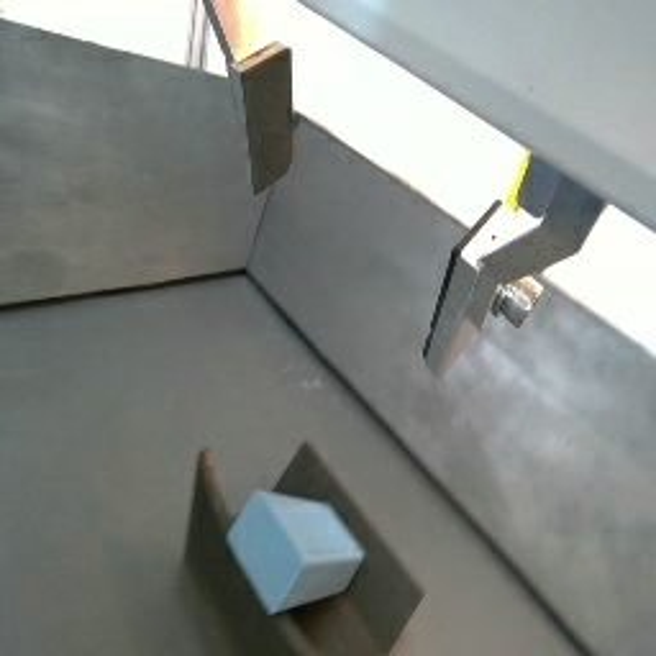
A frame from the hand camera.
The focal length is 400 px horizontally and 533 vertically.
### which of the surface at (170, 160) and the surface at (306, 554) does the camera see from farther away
surface at (170, 160)

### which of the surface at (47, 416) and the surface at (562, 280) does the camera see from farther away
surface at (562, 280)

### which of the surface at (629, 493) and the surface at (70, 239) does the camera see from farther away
surface at (70, 239)

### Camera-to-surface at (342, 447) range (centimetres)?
39

